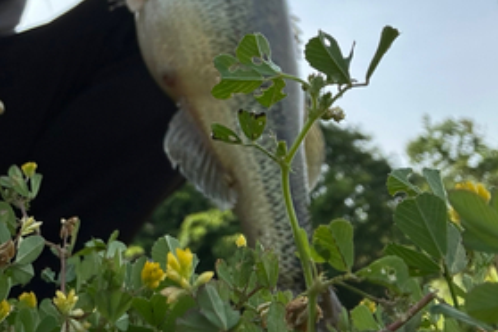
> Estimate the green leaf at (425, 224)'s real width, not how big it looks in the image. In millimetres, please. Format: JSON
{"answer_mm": 10}
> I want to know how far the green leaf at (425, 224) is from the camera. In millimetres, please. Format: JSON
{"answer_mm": 216}
